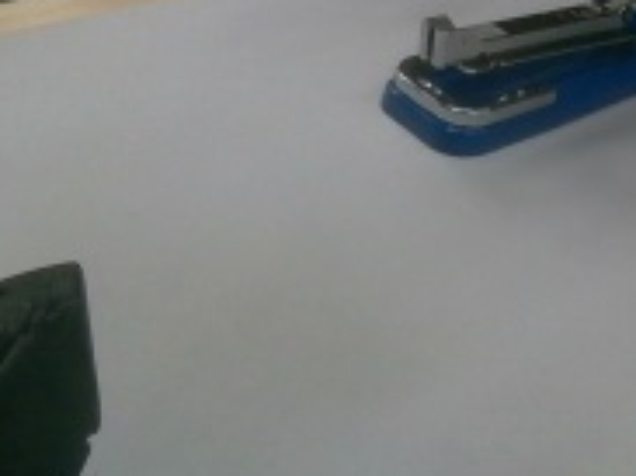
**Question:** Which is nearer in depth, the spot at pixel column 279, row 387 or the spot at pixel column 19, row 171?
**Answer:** spot at pixel column 279, row 387

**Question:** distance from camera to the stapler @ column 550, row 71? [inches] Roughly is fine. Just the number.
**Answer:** 12

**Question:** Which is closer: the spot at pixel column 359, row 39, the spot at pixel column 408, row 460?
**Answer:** spot at pixel column 408, row 460

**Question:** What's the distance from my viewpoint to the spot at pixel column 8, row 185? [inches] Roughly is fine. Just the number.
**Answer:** 11

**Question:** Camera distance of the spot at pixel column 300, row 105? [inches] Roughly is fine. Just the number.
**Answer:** 12

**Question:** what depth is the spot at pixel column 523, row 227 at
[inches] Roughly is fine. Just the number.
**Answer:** 10

